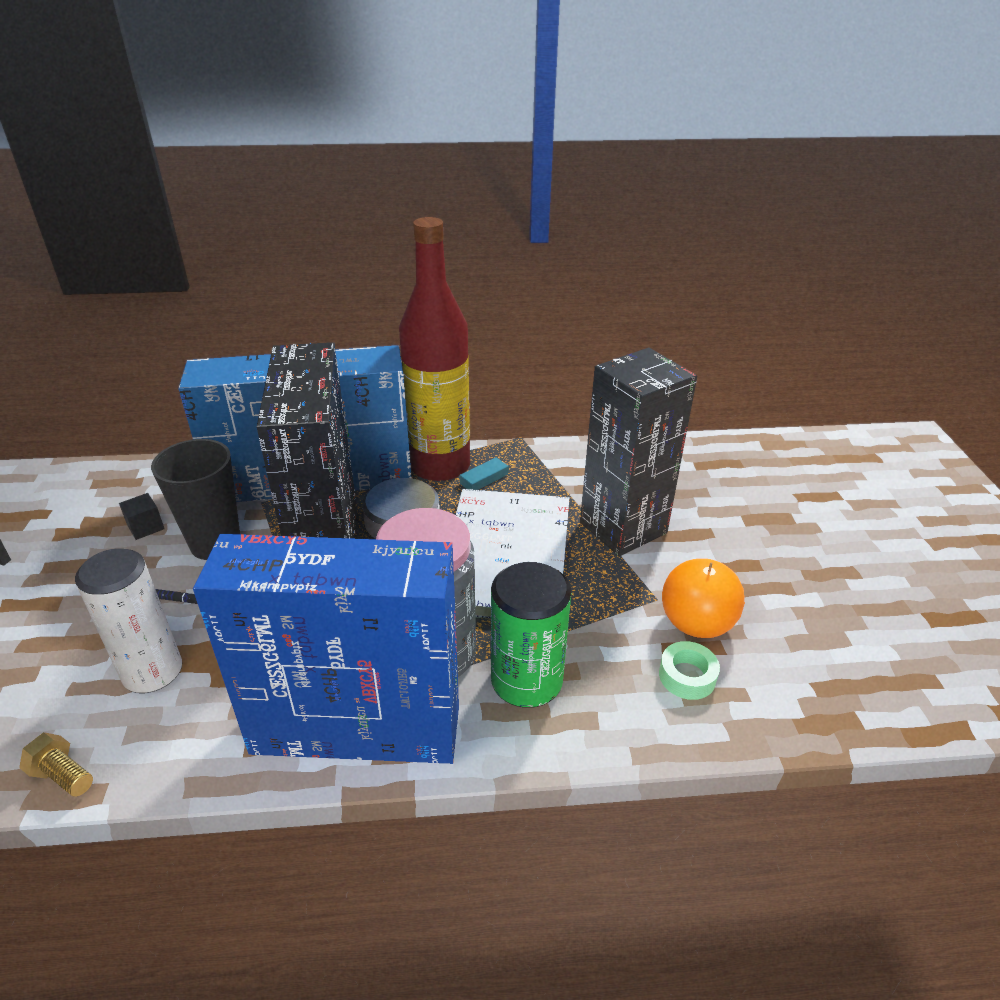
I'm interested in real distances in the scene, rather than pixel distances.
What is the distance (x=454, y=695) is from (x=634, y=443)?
29.6 cm

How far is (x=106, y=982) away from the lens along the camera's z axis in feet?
3.683

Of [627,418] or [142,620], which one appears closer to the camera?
[142,620]

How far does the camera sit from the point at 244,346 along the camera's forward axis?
2640mm

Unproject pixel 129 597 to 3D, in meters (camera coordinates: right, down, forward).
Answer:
(-0.300, 0.079, 0.628)

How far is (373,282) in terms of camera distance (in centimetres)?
306.5

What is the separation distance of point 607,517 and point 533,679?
236mm

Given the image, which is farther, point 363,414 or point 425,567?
point 363,414

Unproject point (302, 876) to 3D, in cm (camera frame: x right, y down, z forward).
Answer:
(-31.6, 60.3, 124.4)

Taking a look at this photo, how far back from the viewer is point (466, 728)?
67.2 cm

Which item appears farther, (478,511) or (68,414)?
(68,414)

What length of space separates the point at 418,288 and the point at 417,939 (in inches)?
37.57

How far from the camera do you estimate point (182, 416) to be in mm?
2296

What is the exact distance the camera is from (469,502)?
0.887 metres

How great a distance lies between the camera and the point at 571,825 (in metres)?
1.315

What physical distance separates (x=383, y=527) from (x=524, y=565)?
12.3cm

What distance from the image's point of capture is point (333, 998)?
3.639 feet
